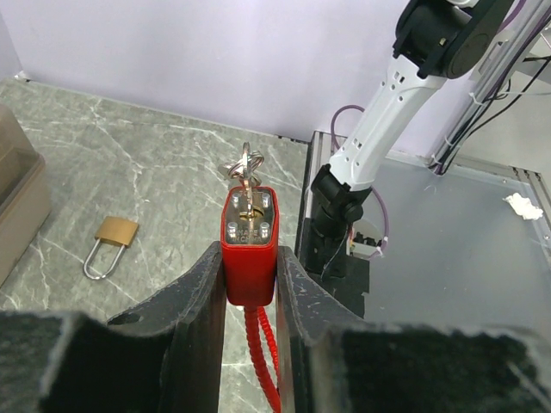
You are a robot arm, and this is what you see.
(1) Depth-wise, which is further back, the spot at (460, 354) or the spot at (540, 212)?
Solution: That would be the spot at (540, 212).
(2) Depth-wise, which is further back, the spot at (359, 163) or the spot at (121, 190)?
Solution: That would be the spot at (121, 190).
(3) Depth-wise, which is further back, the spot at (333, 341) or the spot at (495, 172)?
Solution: That would be the spot at (495, 172).
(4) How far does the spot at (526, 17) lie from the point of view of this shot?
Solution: 63.6 centimetres from the camera.
